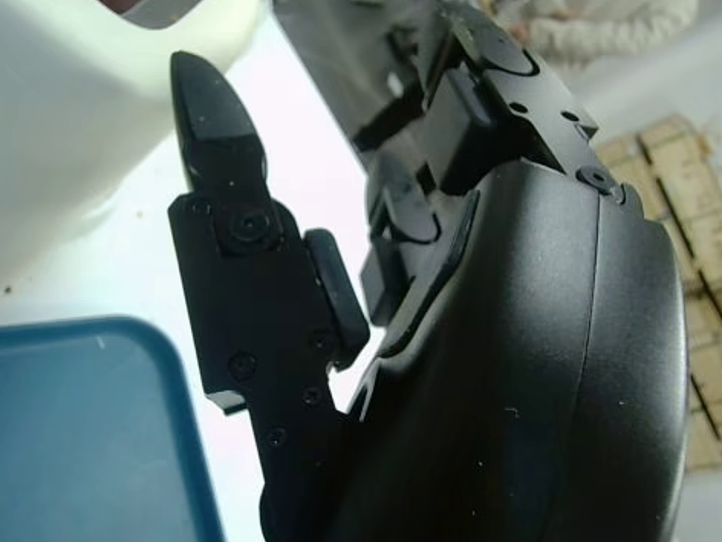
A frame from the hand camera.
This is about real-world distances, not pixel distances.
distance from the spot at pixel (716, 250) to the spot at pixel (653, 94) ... 104.3 cm
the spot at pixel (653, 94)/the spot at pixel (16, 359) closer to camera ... The spot at pixel (16, 359)
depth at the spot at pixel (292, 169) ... 41.8 cm
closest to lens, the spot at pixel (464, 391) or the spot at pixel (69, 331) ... The spot at pixel (464, 391)
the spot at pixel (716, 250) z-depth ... 273.6 cm
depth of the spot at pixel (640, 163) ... 283.8 cm
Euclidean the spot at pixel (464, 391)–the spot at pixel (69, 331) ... 22.4 cm
